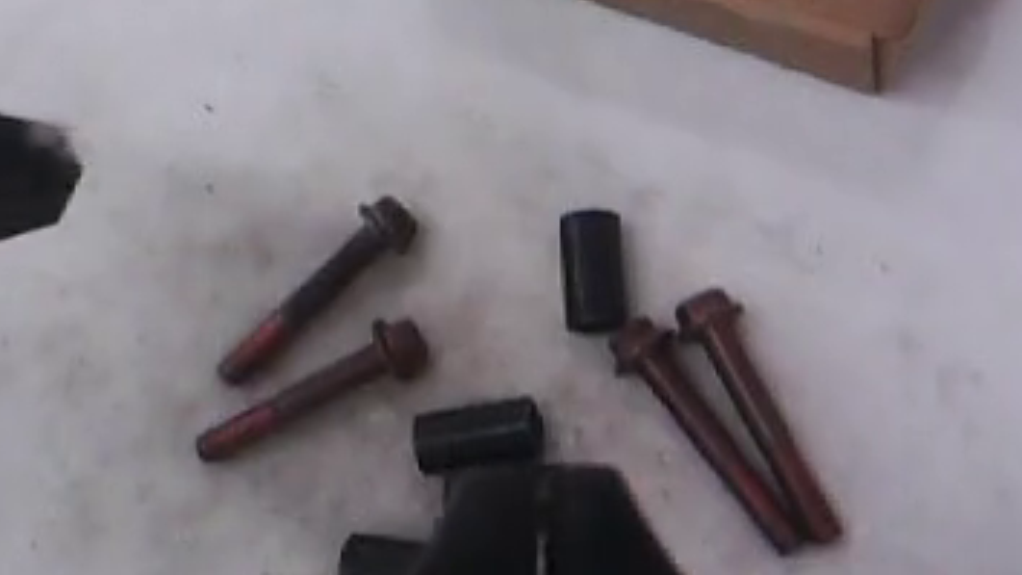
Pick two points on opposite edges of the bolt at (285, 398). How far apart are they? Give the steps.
True size ~ 7.4 cm
Endpoints: (202, 435), (422, 339)
Size in the image = sqrt((422 - 202)**2 + (435 - 339)**2) = 240 px
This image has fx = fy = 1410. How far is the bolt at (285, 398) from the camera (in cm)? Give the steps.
Depth = focal length * true size / size in the image = 1410 * 7.4 / 240 = 43.5 cm
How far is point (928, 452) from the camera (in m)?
0.388
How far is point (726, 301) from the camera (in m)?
0.402
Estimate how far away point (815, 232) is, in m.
0.415
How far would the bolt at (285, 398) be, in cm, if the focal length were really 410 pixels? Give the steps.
Depth = focal length * true size / size in the image = 410 * 7.4 / 240 = 12.6 cm
